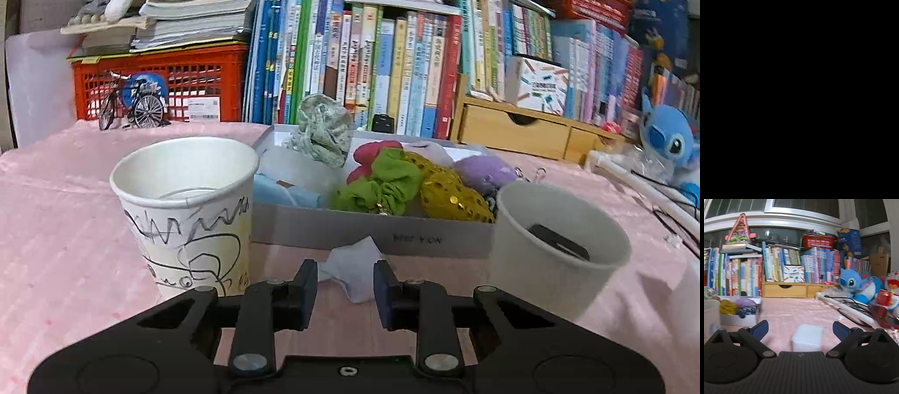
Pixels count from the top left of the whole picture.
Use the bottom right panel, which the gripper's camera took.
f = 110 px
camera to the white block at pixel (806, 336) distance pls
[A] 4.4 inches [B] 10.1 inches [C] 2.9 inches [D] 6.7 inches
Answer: [D] 6.7 inches
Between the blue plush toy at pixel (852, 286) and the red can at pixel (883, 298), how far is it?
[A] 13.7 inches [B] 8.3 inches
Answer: [B] 8.3 inches
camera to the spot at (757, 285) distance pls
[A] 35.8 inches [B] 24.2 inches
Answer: [B] 24.2 inches
